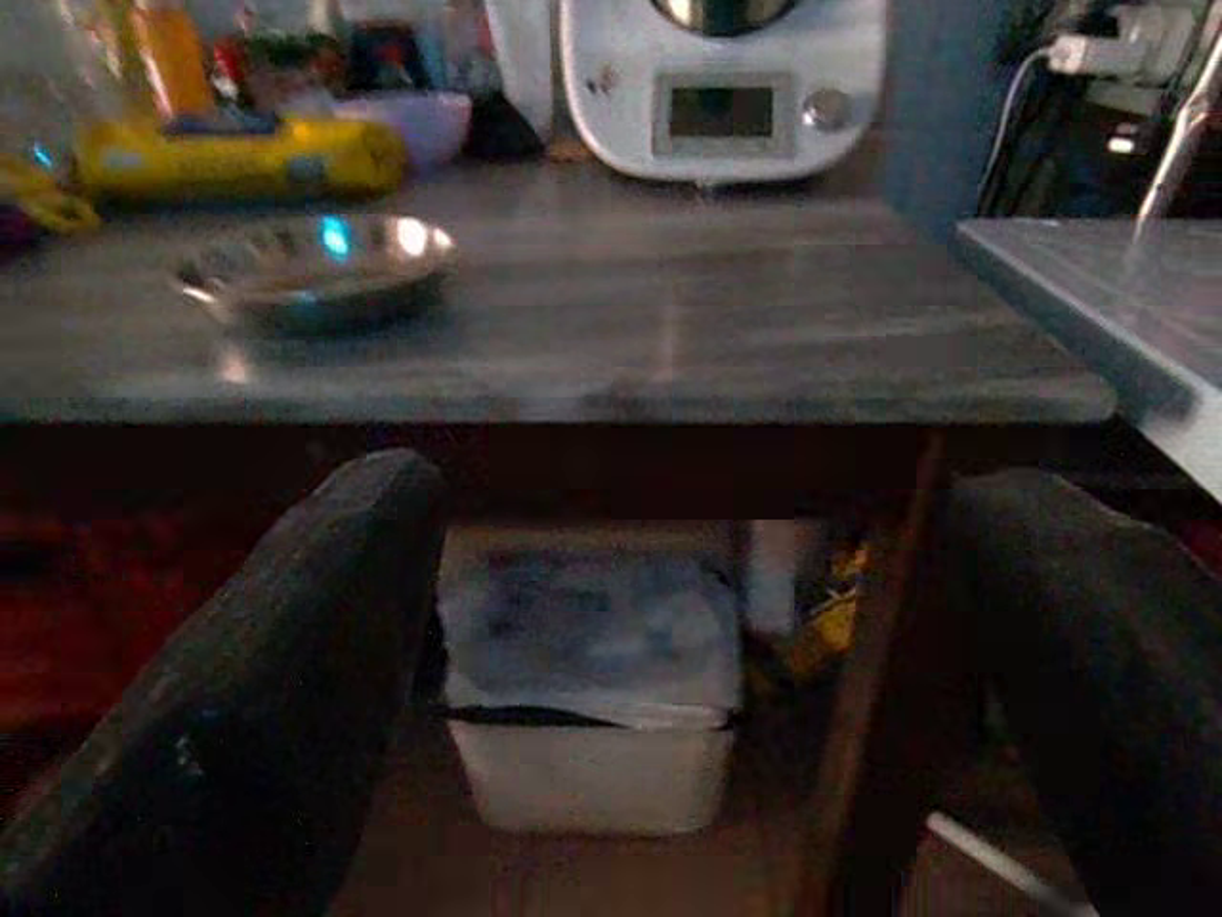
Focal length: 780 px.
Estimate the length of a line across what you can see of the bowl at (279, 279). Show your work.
True span ≈ 13.7 cm
Endpoints: (181, 292), (452, 258)
Span in pixels = √((452 - 181)² + (292 - 258)²) = 273 px
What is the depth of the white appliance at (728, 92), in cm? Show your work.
True span ≈ 26.8 cm
Endpoints: (568, 92), (881, 92)
Span in pixels = 881 - 568 = 313 px
Distance = focal length · true span / span in pixels = 780 · 26.8 / 313 = 66.8 cm
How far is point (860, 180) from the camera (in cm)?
69.7
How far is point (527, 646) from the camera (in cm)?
84.0
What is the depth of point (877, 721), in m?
0.480
